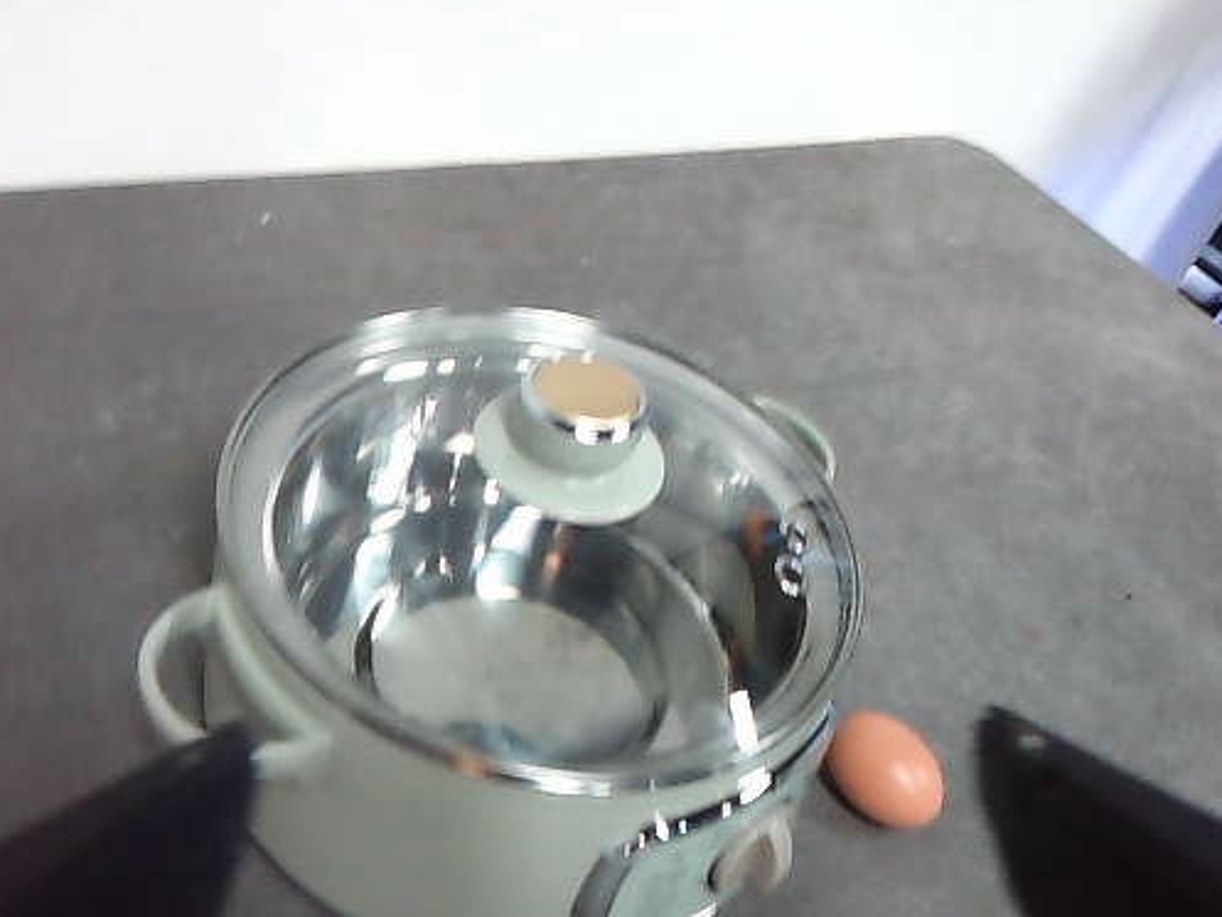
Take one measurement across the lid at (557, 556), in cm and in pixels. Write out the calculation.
Actual size ≈ 23.4 cm
Edges: (240, 421), (834, 675)
Apparent size = √((834 - 240)² + (675 - 421)²) = 646 px
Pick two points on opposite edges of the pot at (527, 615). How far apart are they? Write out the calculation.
Actual size ≈ 22.6 cm
Edges: (218, 514), (816, 767)
Apparent size = √((816 - 218)² + (767 - 514)²) = 649 px
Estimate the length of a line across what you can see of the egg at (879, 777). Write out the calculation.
Actual size ≈ 4.4 cm
Edges: (852, 805), (920, 737)
Apparent size = √((920 - 852)² + (805 - 737)²) = 96 px
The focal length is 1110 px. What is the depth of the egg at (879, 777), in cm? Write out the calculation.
Depth = focal length × actual size / apparent size = 1110 × 4.4 / 96 = 50.9 cm
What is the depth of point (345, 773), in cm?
34.8
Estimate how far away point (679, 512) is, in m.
0.509
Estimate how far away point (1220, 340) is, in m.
0.952
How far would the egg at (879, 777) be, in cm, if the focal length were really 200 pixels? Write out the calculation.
Depth = focal length × actual size / apparent size = 200 × 4.4 / 96 = 9.2 cm
